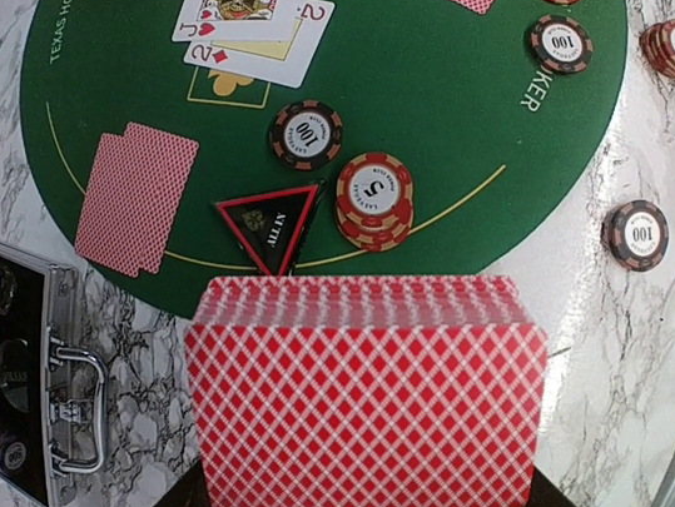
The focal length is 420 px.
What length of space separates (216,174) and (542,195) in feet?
0.630

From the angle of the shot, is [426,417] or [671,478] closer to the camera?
[426,417]

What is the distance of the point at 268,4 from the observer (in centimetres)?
24.2

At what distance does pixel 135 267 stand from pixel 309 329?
0.757 feet

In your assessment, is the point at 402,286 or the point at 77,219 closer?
the point at 402,286

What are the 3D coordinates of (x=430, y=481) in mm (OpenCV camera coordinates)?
(16, 40, 66)

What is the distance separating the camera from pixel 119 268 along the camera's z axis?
259 mm

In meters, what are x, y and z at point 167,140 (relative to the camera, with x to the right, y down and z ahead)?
(-0.111, -0.073, 0.253)

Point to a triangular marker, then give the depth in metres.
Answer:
[269,220], 0.231 metres

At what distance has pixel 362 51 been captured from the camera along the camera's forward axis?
232 mm

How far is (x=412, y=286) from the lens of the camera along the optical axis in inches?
3.00

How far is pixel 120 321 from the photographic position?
10.37 inches

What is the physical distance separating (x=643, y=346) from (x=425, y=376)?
226 millimetres

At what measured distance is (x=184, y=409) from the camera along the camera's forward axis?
0.256 meters

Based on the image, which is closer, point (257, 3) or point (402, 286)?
point (402, 286)

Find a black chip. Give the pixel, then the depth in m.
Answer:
(307, 132), 0.227 m

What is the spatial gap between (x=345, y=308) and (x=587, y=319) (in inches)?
8.05

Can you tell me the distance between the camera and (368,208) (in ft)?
0.717

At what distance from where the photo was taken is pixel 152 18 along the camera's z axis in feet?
0.843
